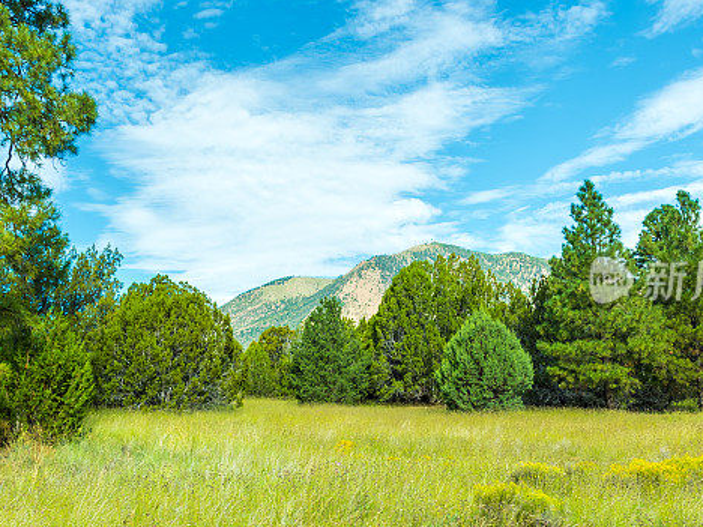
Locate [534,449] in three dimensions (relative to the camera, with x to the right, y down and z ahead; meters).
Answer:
(3.58, 3.72, 10.17)

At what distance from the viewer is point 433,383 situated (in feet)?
86.3

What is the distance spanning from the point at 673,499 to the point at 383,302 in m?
21.5

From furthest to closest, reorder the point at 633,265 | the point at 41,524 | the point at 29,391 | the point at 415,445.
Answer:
the point at 633,265
the point at 415,445
the point at 29,391
the point at 41,524

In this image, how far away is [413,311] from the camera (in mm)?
27263

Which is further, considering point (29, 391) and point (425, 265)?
point (425, 265)

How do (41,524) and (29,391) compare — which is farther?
(29,391)

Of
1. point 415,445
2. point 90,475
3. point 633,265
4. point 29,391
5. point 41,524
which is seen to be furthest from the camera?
point 633,265

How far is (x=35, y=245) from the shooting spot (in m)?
9.70

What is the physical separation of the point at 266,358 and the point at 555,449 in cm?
2524

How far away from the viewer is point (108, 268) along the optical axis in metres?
16.3

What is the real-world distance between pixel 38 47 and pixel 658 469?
1155cm

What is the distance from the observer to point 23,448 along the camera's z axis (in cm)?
821

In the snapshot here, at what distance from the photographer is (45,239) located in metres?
9.60

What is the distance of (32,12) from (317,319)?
1845 cm

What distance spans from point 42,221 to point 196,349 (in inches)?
416

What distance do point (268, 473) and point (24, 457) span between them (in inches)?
163

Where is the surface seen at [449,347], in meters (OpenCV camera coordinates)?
(4.18, 3.70, 22.15)

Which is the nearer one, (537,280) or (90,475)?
(90,475)

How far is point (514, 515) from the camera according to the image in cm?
529

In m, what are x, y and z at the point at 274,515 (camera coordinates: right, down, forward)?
(-0.78, 2.50, 4.87)

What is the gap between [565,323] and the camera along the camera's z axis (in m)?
22.9

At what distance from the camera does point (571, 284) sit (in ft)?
74.4
